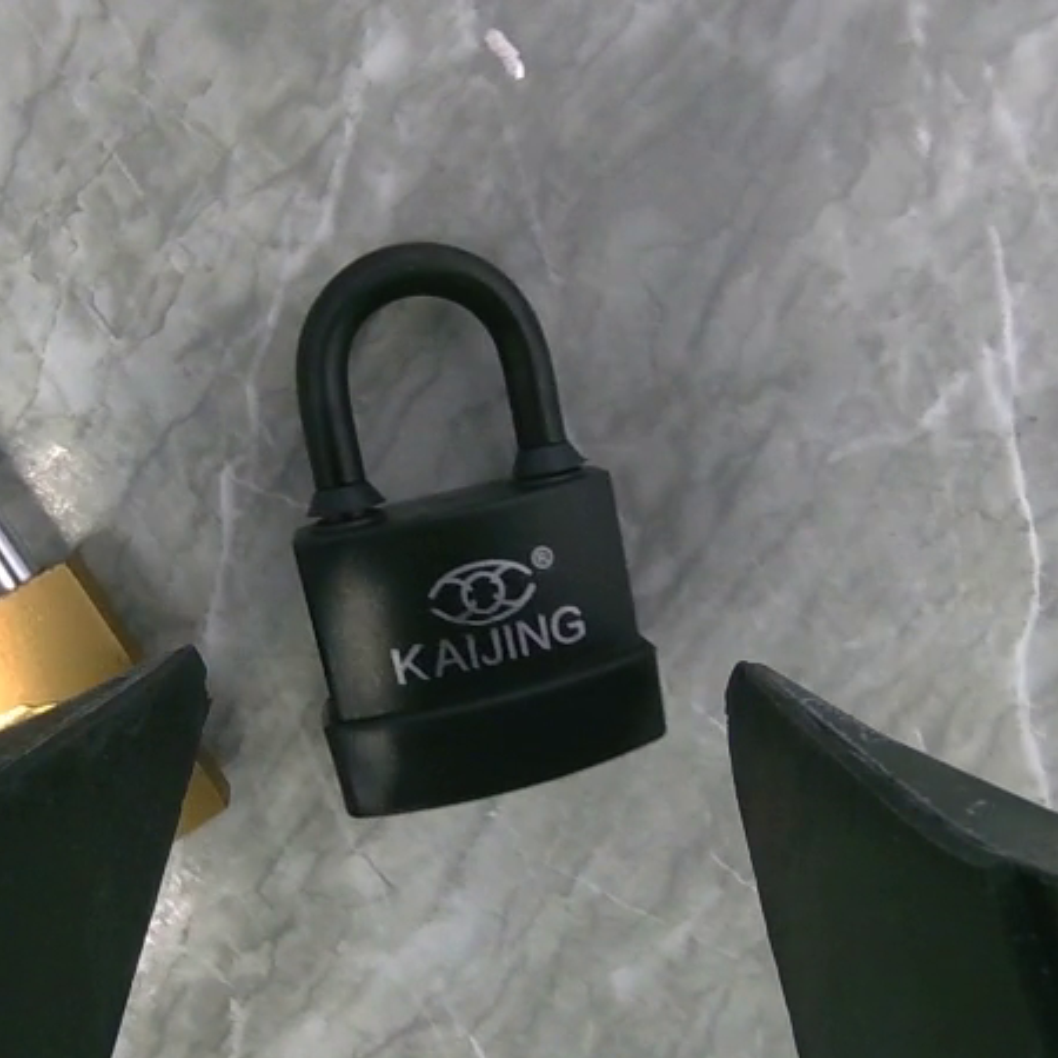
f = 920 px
If this photo were flipped top-to-bottom, would the brass padlock at (45, 640) be to the left or right of the black padlock at (485, 652)?
[a] left [b] right

[a] left

Someone directly in front of the camera, looking back at it, wants to face the brass padlock at (45, 640). Should they turn right or left?
[a] left [b] right

[b] right

